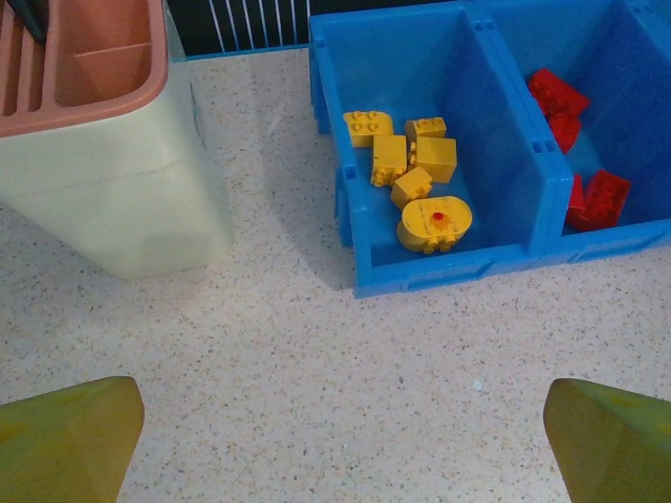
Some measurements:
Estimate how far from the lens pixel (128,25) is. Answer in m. The camera is 0.27 metres from pixel (128,25).
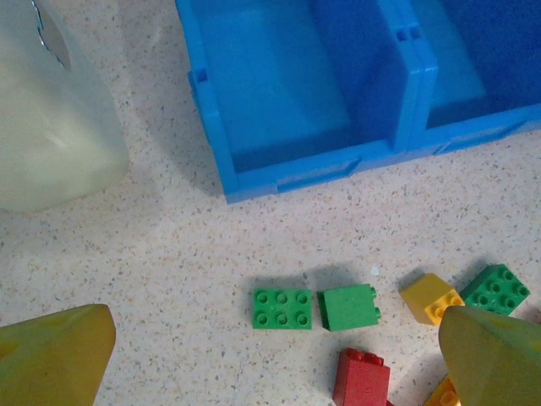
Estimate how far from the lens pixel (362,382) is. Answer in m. The camera is 0.24 metres from pixel (362,382).
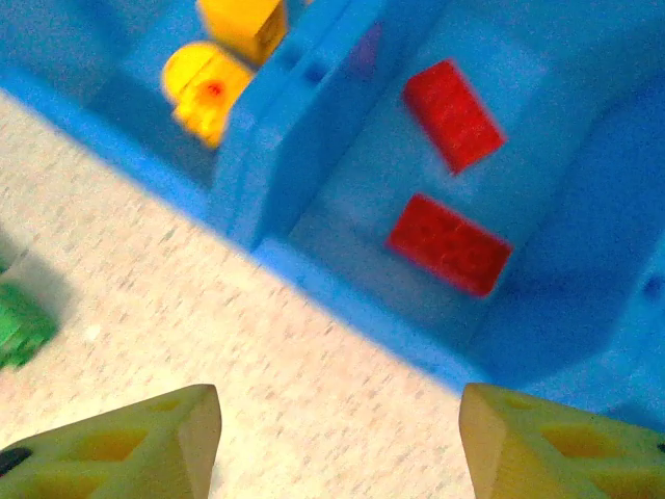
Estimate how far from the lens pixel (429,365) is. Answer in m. The camera is 0.19 metres from pixel (429,365).
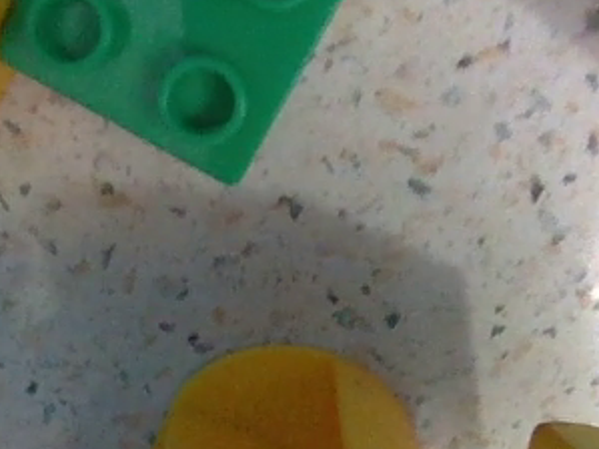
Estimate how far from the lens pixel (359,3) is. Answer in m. The camera is 0.10 metres from pixel (359,3).
